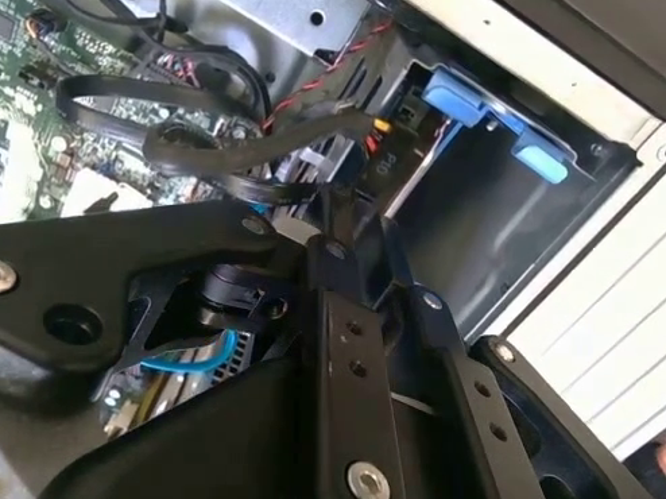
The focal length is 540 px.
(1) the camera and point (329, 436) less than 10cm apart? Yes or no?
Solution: yes
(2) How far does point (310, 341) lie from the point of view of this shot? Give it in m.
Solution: 0.090m
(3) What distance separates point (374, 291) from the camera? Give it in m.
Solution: 0.132m
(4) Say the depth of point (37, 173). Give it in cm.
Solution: 31.2cm
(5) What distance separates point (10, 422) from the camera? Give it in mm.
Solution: 65mm
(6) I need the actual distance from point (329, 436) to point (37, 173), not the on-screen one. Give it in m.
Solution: 0.306m
